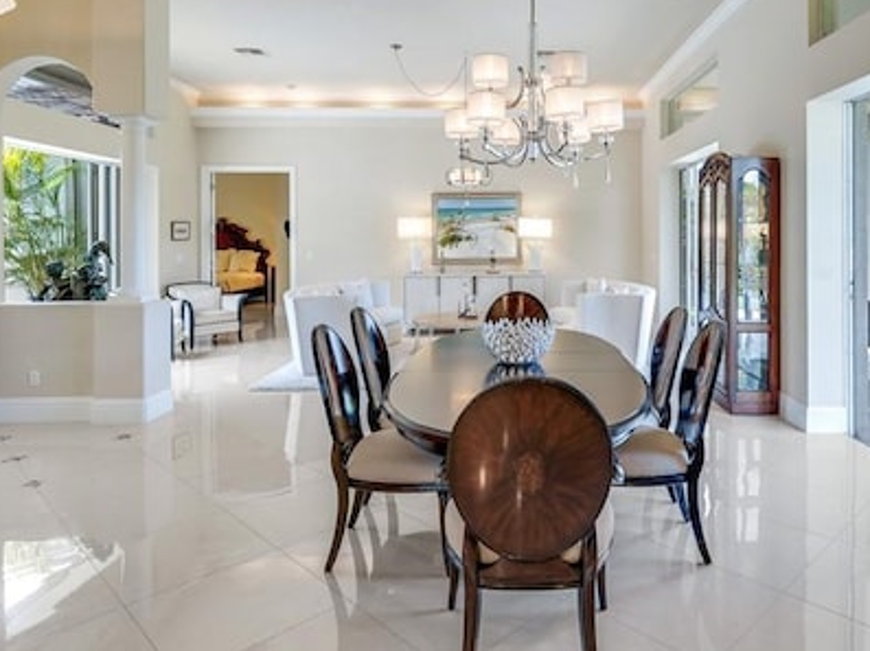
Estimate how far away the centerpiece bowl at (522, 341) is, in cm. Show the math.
Endpoints: (480, 335), (555, 333)
True span ≈ 33.8 cm
Span in pixels = √((555 − 480)² + (335 − 333)²) = 75 px
Focal length ≈ 620 px
Distance = focal length × true span ÷ span in pixels = 620 × 33.8 ÷ 75 = 279.4 cm
